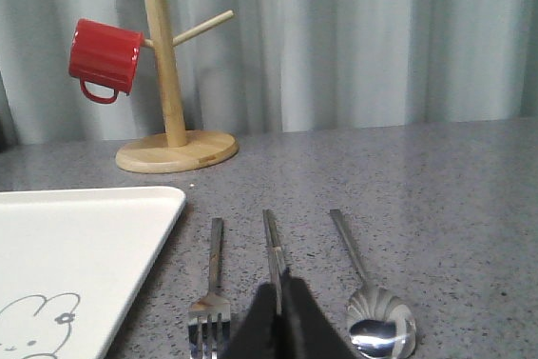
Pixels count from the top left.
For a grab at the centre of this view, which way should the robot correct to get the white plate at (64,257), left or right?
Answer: left
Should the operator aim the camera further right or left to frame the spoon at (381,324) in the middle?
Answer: right
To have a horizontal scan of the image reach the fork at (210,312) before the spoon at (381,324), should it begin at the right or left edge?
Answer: left
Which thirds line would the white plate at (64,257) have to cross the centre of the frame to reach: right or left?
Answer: right
